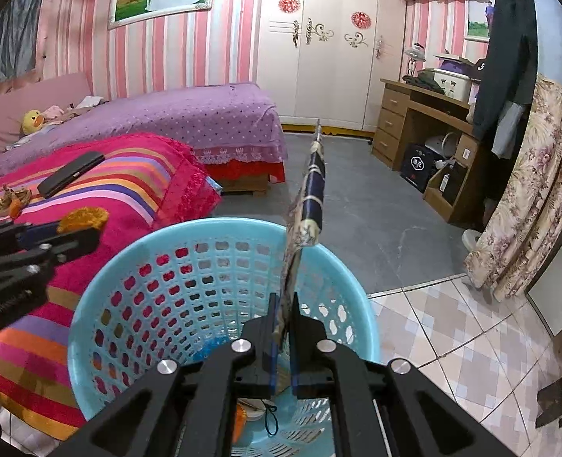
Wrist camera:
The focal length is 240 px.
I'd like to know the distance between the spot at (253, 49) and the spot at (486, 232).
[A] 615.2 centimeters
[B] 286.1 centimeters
[B] 286.1 centimeters
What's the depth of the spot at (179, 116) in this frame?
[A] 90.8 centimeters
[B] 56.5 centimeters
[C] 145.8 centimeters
[A] 90.8 centimeters
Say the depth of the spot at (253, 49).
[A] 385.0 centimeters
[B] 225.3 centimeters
[B] 225.3 centimeters
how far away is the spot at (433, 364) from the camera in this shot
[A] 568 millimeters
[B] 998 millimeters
[A] 568 millimeters
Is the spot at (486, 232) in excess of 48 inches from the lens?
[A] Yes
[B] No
[B] No
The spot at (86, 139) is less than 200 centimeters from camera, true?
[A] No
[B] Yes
[B] Yes
